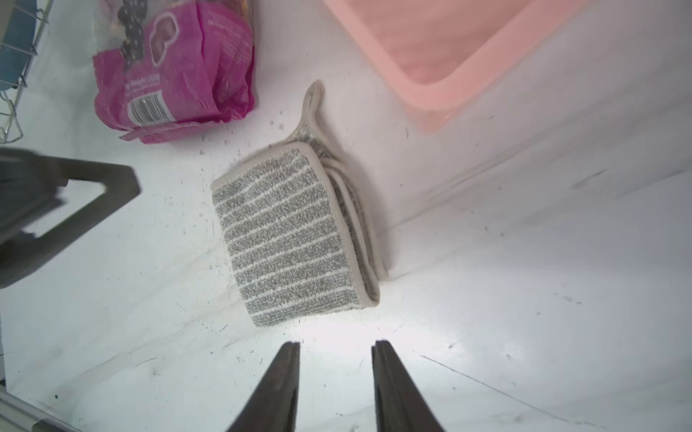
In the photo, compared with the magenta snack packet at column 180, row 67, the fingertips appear lower.
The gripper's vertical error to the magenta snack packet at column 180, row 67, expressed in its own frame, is 4 in up.
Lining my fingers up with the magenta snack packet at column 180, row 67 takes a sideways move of 4 in to the left.
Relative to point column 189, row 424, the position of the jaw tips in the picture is higher.
